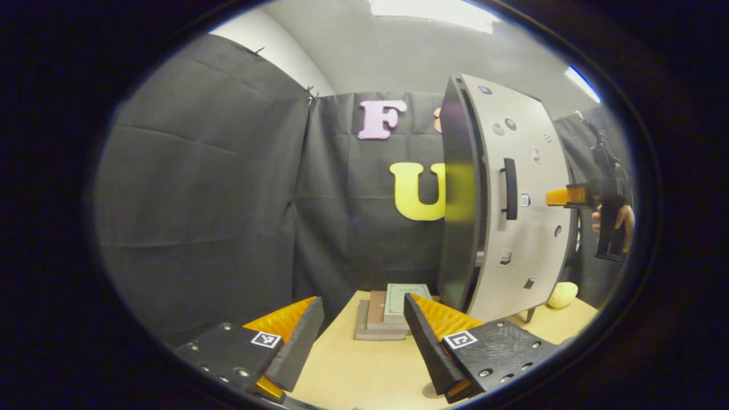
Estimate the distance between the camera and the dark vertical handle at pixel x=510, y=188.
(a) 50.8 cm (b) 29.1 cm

(b)

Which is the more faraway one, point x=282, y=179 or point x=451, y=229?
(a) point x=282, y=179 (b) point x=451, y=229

(a)

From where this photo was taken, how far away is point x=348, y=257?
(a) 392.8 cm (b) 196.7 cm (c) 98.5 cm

(c)

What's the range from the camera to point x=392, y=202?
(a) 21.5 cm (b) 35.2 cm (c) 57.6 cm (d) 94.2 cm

(d)

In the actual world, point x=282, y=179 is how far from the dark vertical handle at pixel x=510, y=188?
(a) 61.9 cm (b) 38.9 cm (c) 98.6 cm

(c)

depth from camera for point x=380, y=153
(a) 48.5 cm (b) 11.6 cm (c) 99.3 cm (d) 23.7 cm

(c)

